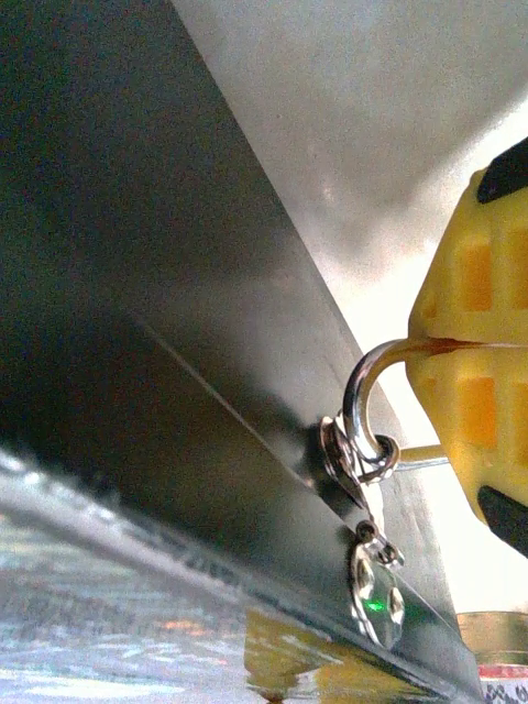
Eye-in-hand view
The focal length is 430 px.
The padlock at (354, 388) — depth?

7.5 cm

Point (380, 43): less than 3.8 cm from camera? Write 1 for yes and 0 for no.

0

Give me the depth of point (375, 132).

9.0 cm

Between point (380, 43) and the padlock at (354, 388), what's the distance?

6.3 cm

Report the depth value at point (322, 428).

8.0 cm

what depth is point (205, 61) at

8.1 cm

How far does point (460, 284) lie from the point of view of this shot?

7.1 cm

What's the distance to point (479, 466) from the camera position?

6.4 cm

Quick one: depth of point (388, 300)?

12.3 cm

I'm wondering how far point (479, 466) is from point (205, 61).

8.6 cm

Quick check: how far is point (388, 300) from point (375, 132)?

4.7 cm

